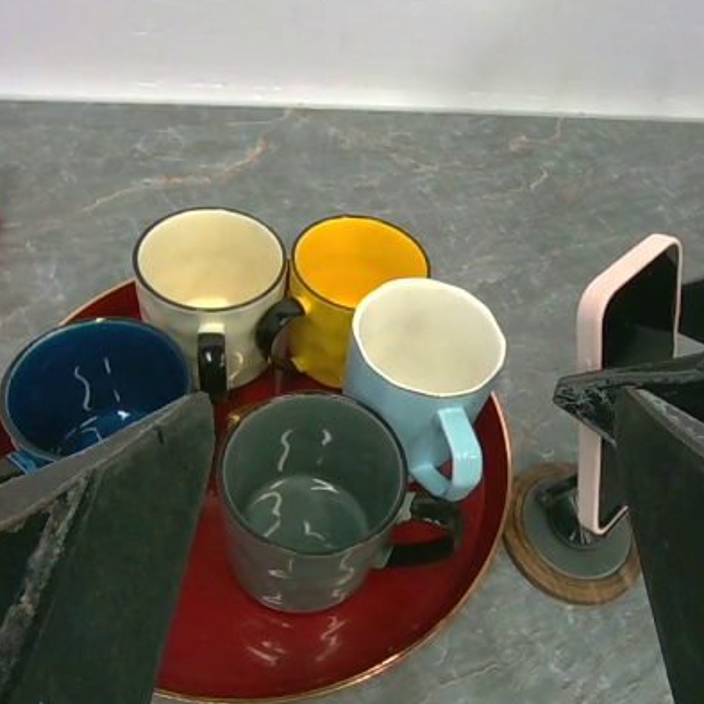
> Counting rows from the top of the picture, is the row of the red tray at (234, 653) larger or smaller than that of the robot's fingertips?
The row number is larger for the red tray at (234, 653).
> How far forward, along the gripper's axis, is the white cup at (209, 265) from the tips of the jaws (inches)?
For the fingertips to be even with the white cup at (209, 265), the arm must advance 9.4 in.
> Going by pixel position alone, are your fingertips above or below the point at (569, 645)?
The fingertips appear above the point at (569, 645) in the image.
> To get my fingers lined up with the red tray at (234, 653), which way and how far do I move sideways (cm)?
Relative to the jaws, the side-to-side position of the red tray at (234, 653) is 9.2 cm left.
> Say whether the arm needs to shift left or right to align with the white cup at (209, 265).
The lateral correction needed for the white cup at (209, 265) is to the left.
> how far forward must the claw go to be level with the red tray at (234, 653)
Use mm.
The axial distance from the jaws to the red tray at (234, 653) is 14 mm.
